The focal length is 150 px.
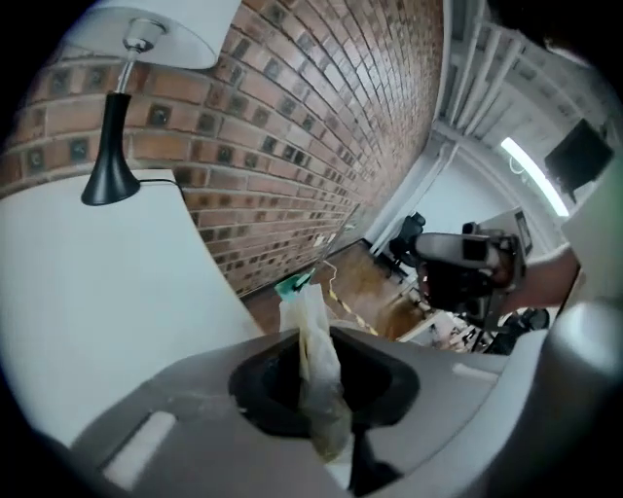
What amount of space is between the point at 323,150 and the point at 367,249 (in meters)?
2.638

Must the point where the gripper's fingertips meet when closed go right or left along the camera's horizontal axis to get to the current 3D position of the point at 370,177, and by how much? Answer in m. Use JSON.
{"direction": "right", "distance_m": 0.437}

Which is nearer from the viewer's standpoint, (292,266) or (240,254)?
(240,254)

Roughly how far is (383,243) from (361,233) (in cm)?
60.2

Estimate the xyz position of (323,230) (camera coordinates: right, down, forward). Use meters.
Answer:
(0.058, -0.182, 1.100)

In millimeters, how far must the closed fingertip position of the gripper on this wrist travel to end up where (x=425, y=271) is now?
139

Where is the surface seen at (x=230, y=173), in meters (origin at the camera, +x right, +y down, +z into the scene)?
(-0.229, -0.215, 0.332)

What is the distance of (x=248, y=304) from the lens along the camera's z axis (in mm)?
849

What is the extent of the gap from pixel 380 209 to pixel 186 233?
2.716 m

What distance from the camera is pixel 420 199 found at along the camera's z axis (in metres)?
2.237

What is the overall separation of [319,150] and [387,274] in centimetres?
249.6

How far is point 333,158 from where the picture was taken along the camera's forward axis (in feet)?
1.968

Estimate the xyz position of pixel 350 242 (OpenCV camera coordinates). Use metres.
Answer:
(0.558, -0.183, 2.317)

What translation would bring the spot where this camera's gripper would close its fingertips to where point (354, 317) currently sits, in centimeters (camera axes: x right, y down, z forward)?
(35.9, 55.1, 120.2)

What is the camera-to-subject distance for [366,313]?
142.6 centimetres

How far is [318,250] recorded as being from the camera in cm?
133.6

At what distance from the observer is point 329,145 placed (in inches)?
20.64

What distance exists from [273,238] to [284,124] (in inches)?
18.60

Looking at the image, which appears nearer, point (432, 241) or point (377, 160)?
point (432, 241)

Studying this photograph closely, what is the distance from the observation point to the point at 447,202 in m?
2.030

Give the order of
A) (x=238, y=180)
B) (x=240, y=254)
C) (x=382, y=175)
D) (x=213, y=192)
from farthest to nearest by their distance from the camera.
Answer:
(x=382, y=175), (x=240, y=254), (x=238, y=180), (x=213, y=192)

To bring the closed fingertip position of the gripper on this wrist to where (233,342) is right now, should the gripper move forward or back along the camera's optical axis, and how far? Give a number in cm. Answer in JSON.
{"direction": "back", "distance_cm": 2.6}

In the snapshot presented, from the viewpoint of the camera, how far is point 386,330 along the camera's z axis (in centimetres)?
137.2

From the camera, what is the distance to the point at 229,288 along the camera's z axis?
11.4 cm

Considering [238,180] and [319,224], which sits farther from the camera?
[319,224]

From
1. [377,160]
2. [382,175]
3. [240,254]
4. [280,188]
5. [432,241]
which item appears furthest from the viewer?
[382,175]

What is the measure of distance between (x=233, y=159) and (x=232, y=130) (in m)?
0.071
